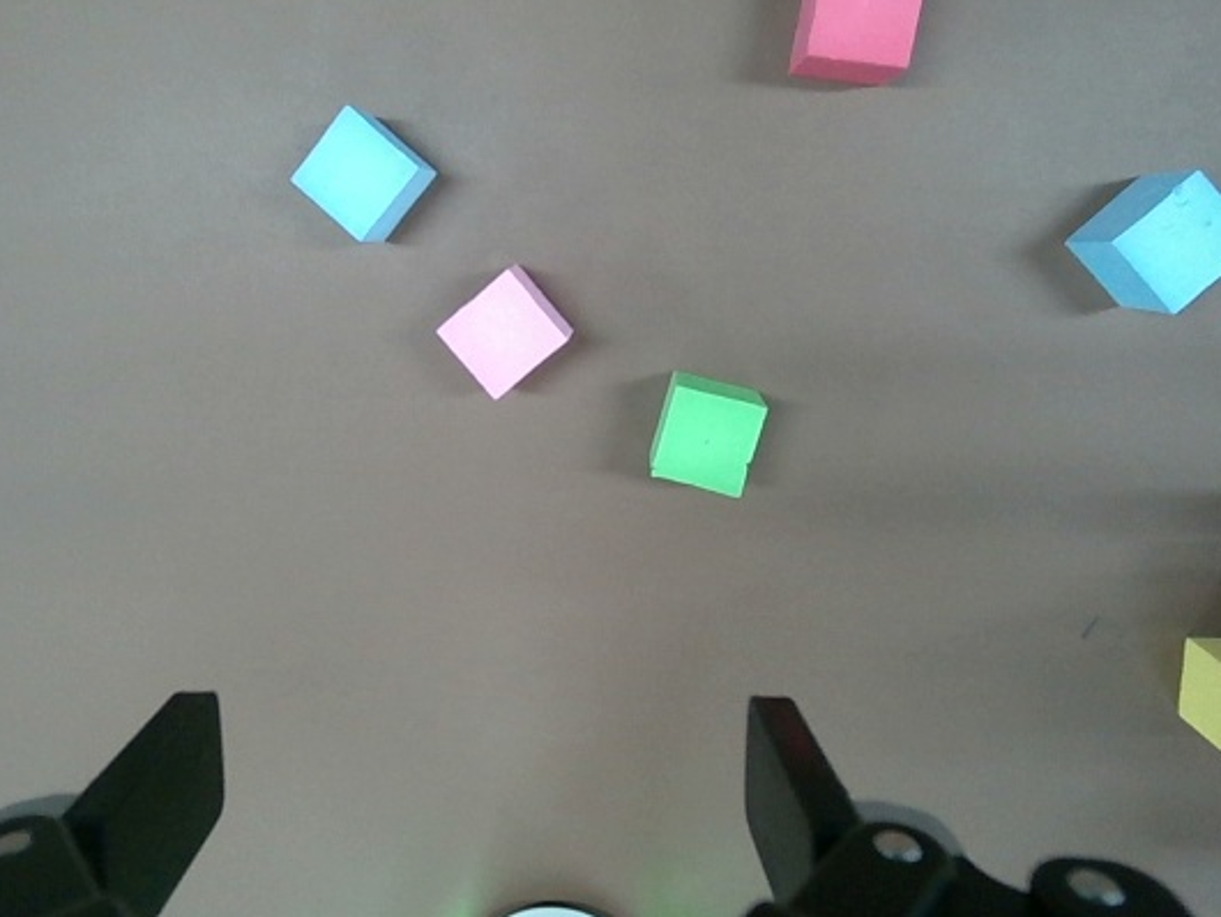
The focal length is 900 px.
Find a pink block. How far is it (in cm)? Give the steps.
Position in the image: (510, 326)
Opposite edges: (467, 364), (544, 299)
Size in pixels = sqrt((544 - 467)**2 + (364 - 299)**2) = 101 px
Physical size ~ 6.5 cm
Depth = focal length * physical size / size in pixels = 900 * 6.5 / 101 = 57.9 cm
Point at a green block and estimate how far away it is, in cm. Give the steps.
Position in the image: (703, 448)
Opposite edges: (660, 422), (754, 446)
Size in pixels = sqrt((754 - 660)**2 + (446 - 422)**2) = 97 px
Physical size ~ 6.1 cm
Depth = focal length * physical size / size in pixels = 900 * 6.1 / 97 = 56.6 cm
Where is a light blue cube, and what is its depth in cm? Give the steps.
Position in the image: (1169, 233)
Opposite edges: (1122, 194), (1205, 290)
Size in pixels = sqrt((1205 - 1122)**2 + (290 - 194)**2) = 127 px
Physical size ~ 7.6 cm
Depth = focal length * physical size / size in pixels = 900 * 7.6 / 127 = 53.9 cm
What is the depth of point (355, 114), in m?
0.550
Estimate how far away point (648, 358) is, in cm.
62.4
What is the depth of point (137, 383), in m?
0.659
